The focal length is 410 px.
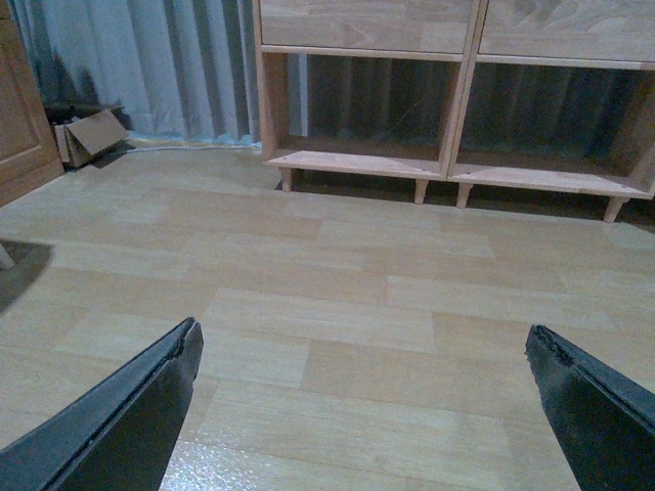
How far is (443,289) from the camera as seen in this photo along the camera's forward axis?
3.173 feet

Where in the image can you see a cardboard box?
(90, 135)

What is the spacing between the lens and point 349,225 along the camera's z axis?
3.980 ft

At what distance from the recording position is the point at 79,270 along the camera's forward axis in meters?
1.002

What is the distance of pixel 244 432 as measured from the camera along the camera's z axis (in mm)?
649

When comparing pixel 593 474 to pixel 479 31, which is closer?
pixel 593 474

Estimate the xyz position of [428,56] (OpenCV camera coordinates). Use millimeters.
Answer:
(289, -556, 1161)

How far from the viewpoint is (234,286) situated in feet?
3.134

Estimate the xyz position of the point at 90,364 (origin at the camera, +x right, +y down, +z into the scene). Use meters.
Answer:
(-0.441, 0.211, 0.754)

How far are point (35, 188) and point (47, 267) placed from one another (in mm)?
579

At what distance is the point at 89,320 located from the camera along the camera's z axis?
0.853m

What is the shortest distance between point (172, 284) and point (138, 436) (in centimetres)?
94.6

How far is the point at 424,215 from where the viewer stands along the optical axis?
1.283 metres

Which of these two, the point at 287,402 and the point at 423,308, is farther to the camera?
the point at 423,308

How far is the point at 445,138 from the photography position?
1.321m

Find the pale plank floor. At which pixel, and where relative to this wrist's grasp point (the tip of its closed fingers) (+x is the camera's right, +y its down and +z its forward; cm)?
[338,265], offset (1.9, 1.5, 93.9)

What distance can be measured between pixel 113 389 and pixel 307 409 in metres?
0.661

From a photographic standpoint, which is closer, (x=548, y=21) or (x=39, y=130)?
(x=548, y=21)

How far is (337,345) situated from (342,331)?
38 mm
